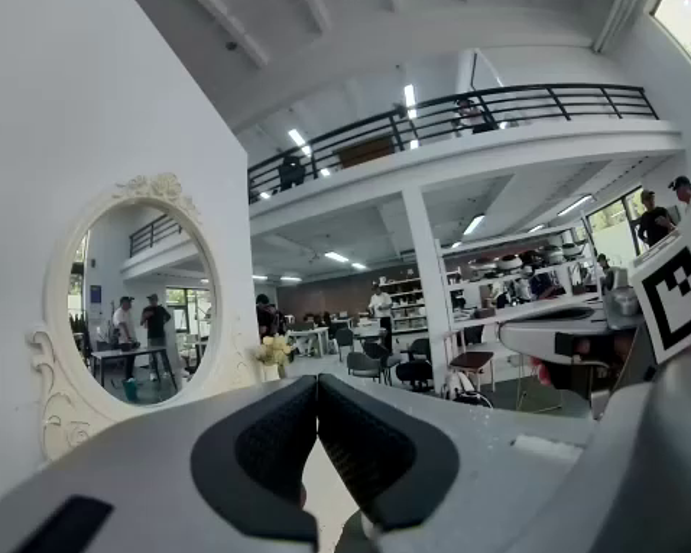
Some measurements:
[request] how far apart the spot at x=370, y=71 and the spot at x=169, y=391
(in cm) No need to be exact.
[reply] They're about 458 centimeters apart.
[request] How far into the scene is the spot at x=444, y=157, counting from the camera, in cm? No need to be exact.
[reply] 231 centimeters from the camera.
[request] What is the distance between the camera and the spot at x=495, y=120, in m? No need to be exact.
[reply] 2.26 meters.
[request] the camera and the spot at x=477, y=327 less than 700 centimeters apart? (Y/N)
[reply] Y
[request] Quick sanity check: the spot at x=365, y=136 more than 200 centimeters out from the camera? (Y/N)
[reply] Y
